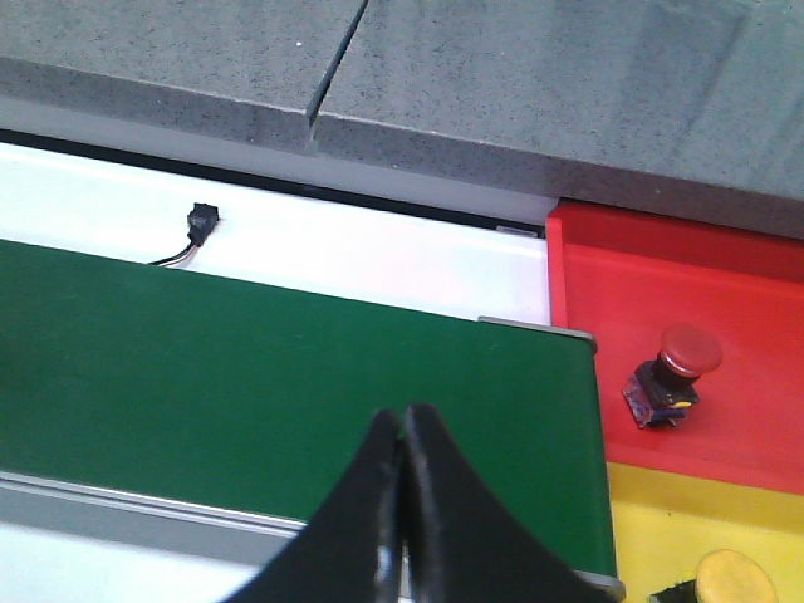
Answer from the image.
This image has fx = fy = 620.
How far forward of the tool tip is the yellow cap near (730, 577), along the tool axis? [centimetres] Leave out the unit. 13.5
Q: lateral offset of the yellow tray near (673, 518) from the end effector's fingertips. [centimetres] 17.1 right
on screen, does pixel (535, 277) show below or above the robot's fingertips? above
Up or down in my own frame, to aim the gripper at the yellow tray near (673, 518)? down
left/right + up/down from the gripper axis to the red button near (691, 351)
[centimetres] 18.1 right / 10.6 down
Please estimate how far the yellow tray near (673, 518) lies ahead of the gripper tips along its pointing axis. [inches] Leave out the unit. 8.8
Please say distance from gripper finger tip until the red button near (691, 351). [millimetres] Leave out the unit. 334
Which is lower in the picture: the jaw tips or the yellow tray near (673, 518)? the yellow tray near (673, 518)
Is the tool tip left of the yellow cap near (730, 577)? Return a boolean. true
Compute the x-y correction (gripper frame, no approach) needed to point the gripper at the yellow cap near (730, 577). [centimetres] 15.5 right / 16.4 down
